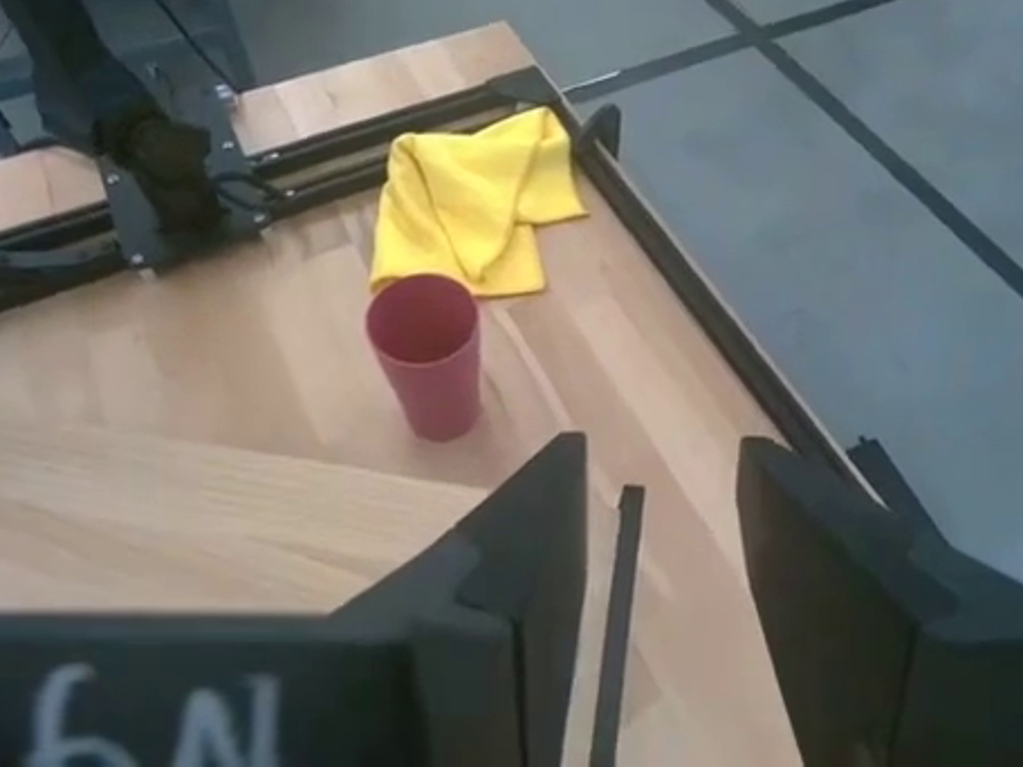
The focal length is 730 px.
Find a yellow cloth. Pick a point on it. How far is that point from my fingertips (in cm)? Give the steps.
Where the fingertips would meet: at (663, 486), depth ≈ 10.9 cm
Yellow cloth: at (483, 185), depth ≈ 69.9 cm
Ahead = object depth − fingertip depth = 69.9 − 10.9 = 59.0 cm
Right of the fingertips ≈ -11.6 cm
Down from the fingertips ≈ -18.8 cm
Distance = √(ahead² + right² + down²) = √(59.0² + (-11.6)² + (-18.8)²) = 63.0 cm
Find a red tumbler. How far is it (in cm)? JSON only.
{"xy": [422, 317], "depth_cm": 53.5}
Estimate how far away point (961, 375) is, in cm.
181.5
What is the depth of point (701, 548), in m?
0.560
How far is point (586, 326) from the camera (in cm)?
66.1
